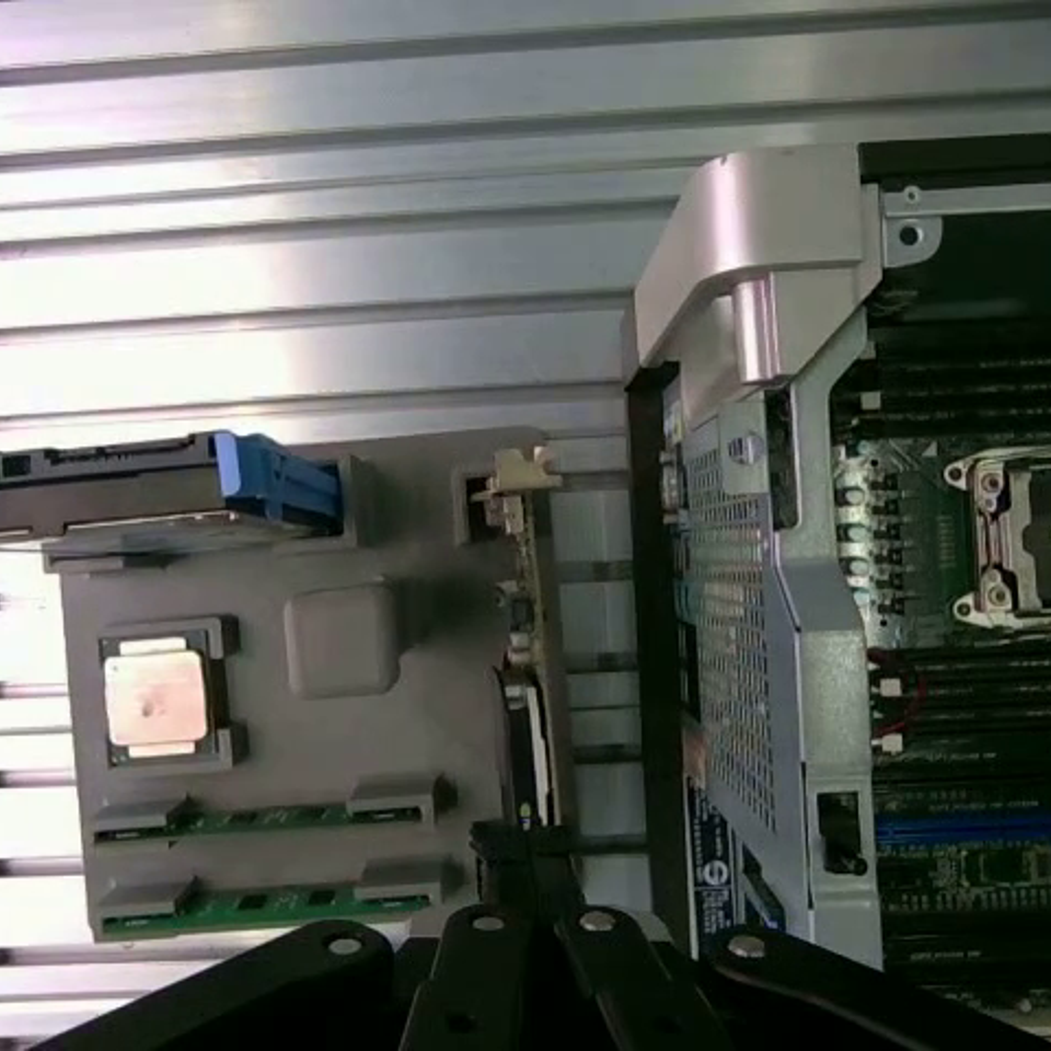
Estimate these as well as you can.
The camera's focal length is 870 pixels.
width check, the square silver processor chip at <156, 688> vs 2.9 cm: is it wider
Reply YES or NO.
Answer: YES
